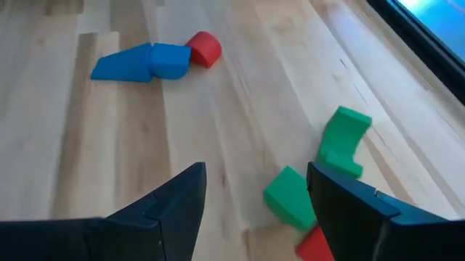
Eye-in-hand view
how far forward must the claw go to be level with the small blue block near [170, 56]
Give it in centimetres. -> The small blue block near [170, 56]: 14.8 centimetres.
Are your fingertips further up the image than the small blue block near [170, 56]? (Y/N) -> N.
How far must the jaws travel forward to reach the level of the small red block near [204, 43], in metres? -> About 0.171 metres along the axis.
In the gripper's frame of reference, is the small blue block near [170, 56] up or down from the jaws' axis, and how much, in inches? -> It's 1.7 inches up.
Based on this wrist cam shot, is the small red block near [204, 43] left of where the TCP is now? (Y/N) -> Y
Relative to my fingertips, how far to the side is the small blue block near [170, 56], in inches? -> From here, 3.0 inches to the left.
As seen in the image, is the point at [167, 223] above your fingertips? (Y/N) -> N.
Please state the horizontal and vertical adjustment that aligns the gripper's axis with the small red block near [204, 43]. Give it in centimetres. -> Move the gripper 4.5 centimetres to the left and 5.5 centimetres up.
